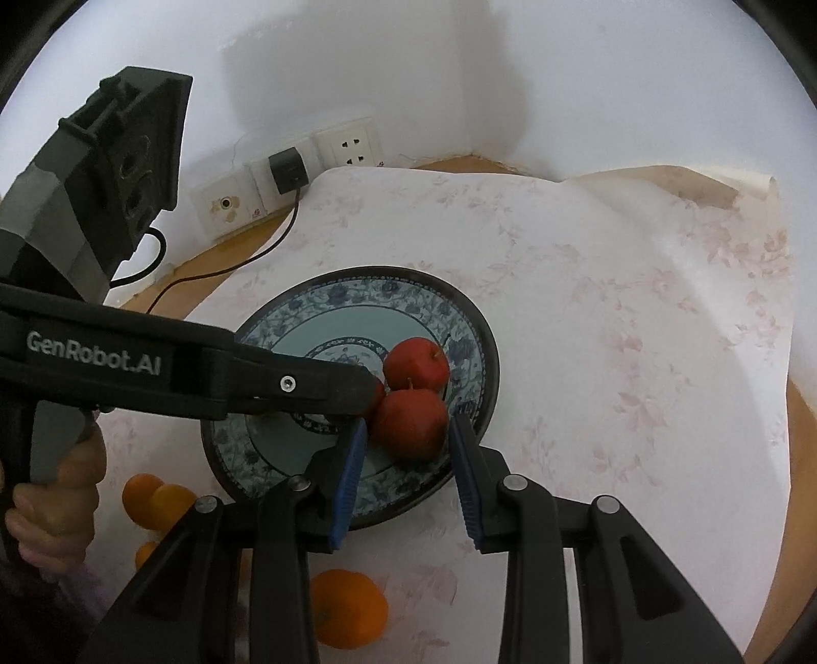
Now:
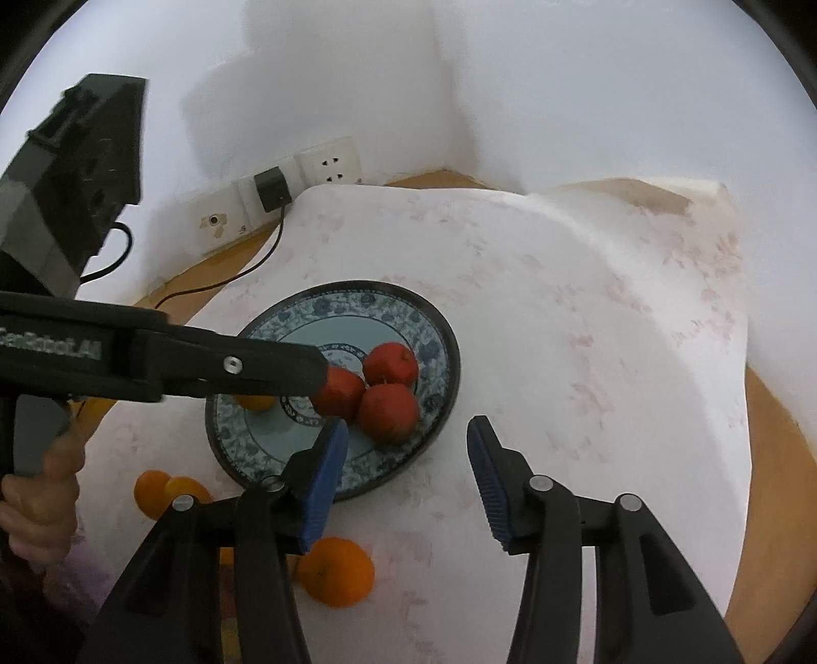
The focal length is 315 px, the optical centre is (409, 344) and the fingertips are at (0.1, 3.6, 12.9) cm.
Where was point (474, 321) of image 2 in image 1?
[509, 317]
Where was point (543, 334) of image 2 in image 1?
[585, 333]
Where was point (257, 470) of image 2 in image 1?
[256, 482]
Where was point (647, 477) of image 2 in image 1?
[696, 501]
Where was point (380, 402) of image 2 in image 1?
[404, 410]
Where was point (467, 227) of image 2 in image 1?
[500, 212]
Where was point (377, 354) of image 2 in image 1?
[401, 352]
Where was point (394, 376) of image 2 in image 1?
[421, 378]
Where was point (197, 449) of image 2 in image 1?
[191, 454]
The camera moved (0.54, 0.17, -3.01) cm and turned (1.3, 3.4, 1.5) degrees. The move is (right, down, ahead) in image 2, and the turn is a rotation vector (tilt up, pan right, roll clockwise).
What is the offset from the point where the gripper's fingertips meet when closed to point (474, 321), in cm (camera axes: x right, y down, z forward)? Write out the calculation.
Match in image 1: (509, 317)
Lens distortion: too large to triangulate
Depth ~ 23.1 cm
Right of the camera = (x - centre x) * depth / focal length = (474 - 409) * 23.1 / 315 = 4.8 cm
Down from the camera = (y - centre y) * depth / focal length = (321 - 344) * 23.1 / 315 = -1.7 cm
From the fingertips = (right, down, depth) - fingertips = (4.8, -1.7, 23.1) - (0.1, 3.6, 12.9) = (4.7, -5.3, 10.2) cm
Between the fingers? no
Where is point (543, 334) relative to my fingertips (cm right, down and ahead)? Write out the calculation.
Match in image 1: (585, 333)
Lens distortion: too large to triangulate
Depth ~ 21.3 cm
Right of the camera ~ 9.7 cm
Down from the camera ~ -0.7 cm
From the fingertips = (right, down, depth) - fingertips = (9.7, -0.7, 21.3) - (0.1, 3.6, 12.9) = (9.6, -4.3, 8.4) cm
Between the fingers? no
